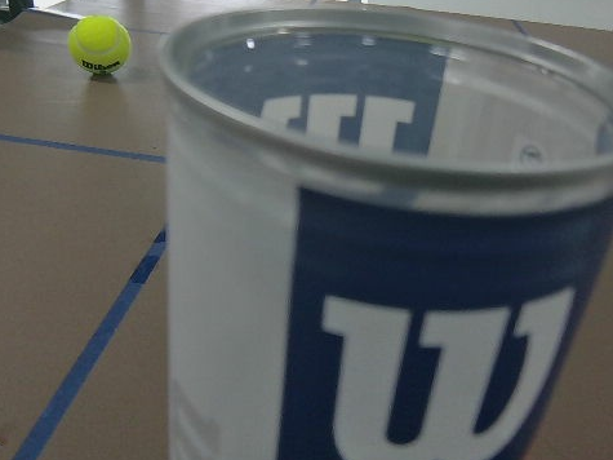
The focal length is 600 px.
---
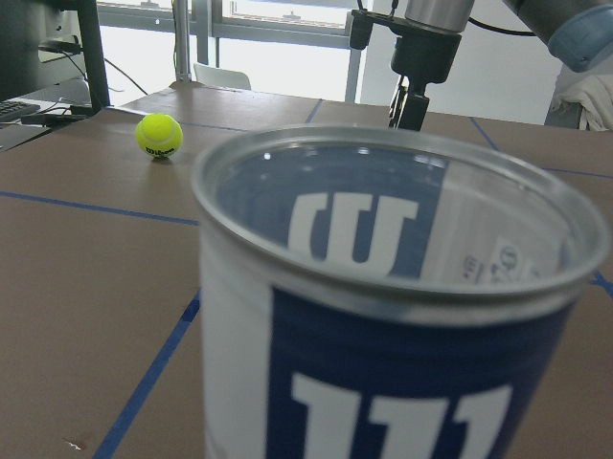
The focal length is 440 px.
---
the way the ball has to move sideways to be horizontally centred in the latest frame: right.
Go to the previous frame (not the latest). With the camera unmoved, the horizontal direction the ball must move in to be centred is right.
